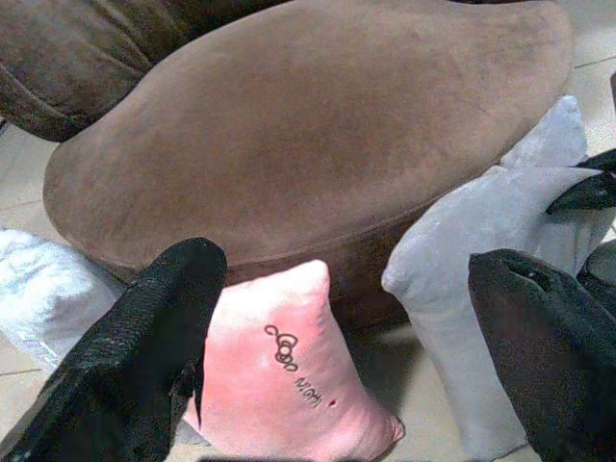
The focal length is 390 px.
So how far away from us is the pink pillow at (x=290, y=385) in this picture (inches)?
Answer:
Roughly 16.3 inches
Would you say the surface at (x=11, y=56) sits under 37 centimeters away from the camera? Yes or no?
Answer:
No
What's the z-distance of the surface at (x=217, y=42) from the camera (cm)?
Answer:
Roughly 64.5 centimeters
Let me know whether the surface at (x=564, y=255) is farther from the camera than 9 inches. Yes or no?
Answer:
Yes
